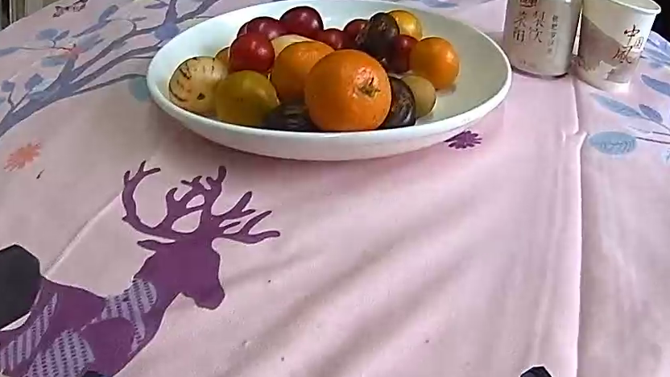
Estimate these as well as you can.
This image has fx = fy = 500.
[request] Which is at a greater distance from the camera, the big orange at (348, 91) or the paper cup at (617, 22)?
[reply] paper cup
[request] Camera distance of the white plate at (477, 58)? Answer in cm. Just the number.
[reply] 34.4
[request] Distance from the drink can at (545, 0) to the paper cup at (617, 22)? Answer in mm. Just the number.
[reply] 62
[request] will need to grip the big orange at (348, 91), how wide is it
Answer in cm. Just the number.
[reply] 4.2
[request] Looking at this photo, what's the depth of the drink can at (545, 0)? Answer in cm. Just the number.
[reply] 33.4
